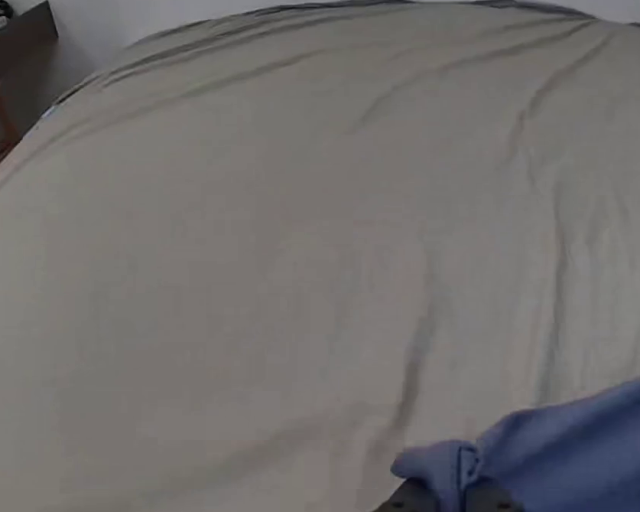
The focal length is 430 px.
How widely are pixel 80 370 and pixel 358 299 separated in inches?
10.16

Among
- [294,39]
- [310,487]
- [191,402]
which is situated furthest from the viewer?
[294,39]

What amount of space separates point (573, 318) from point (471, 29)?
0.76 meters

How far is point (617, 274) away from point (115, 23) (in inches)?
58.62

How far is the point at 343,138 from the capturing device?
1.736ft

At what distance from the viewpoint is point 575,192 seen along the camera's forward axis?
1.303 ft

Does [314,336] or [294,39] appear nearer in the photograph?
[314,336]

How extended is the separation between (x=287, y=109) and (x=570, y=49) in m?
0.58

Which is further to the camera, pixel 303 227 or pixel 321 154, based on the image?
pixel 321 154

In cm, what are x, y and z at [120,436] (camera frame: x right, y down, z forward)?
(-16.2, 13.0, 30.3)

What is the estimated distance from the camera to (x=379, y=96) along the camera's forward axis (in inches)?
23.88

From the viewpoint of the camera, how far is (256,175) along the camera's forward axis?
0.50 m

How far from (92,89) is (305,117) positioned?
2.159ft

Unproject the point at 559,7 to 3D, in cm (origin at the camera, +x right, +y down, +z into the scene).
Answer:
(60.4, -71.9, 95.9)

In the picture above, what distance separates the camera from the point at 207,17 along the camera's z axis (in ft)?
3.85

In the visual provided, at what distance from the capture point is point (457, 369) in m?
0.29

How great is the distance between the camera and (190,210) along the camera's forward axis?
1.576ft

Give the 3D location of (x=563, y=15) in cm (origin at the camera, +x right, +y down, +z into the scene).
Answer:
(58.0, -65.4, 90.5)

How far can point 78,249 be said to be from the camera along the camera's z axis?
479 mm

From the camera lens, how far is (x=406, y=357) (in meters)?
0.30

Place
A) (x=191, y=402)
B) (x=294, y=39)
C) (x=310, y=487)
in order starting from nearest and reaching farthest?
1. (x=310, y=487)
2. (x=191, y=402)
3. (x=294, y=39)

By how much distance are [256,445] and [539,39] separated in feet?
2.94

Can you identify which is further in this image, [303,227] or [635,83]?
[635,83]
